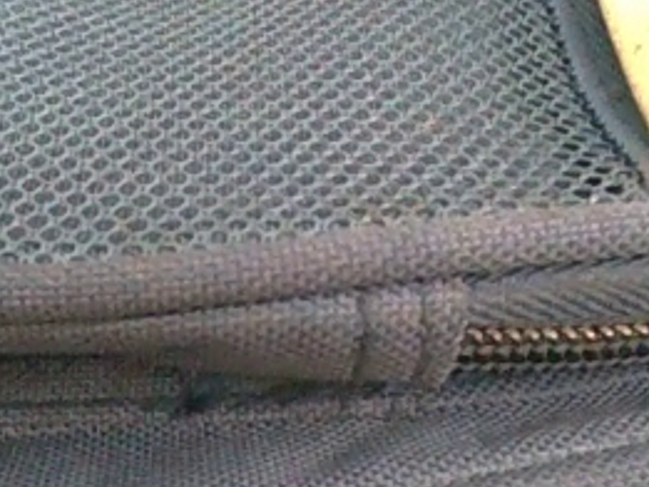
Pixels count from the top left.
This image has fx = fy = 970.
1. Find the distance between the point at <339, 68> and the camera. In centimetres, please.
10.1
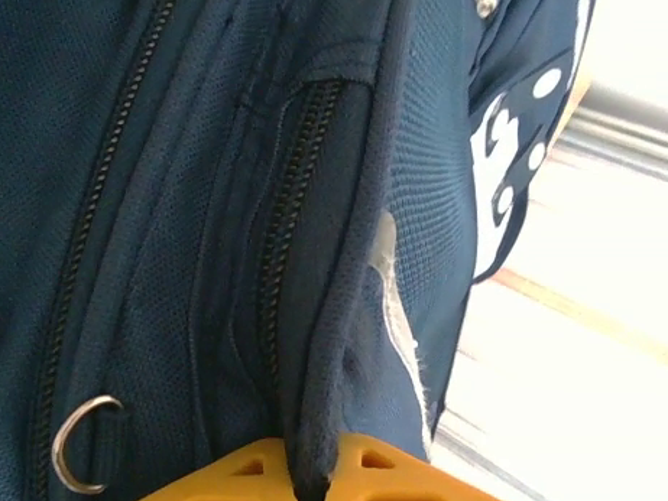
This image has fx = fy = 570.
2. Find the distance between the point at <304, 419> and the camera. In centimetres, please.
7.7
